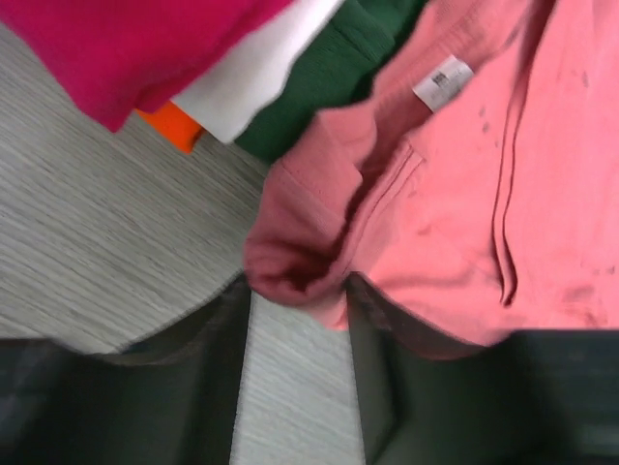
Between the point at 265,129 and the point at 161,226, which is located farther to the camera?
the point at 161,226

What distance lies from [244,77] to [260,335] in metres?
0.129

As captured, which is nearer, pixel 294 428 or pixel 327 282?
pixel 327 282

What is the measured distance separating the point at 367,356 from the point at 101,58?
0.082 metres

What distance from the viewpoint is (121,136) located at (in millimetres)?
153

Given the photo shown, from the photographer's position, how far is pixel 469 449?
0.147 ft

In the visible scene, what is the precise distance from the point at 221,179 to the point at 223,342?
10.2 cm

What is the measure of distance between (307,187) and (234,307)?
51 millimetres

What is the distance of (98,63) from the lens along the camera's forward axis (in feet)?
0.219

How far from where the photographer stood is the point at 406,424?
61 millimetres

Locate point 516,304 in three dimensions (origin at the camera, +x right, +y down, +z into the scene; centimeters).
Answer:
(12.8, 4.3, 23.3)

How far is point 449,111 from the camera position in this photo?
0.176 meters

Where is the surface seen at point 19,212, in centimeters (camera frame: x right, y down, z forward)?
(-11.3, -0.9, 14.6)

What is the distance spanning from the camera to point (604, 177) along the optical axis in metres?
0.244

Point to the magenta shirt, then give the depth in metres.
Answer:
(126, 48), 0.065 metres

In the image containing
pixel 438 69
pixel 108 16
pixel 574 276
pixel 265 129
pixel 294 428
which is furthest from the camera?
pixel 574 276

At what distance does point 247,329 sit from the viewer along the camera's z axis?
4.76 inches

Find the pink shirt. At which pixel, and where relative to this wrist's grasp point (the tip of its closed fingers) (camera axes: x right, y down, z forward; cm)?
(464, 194), offset (8.4, -3.9, 4.9)

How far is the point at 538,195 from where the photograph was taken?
8.70 inches
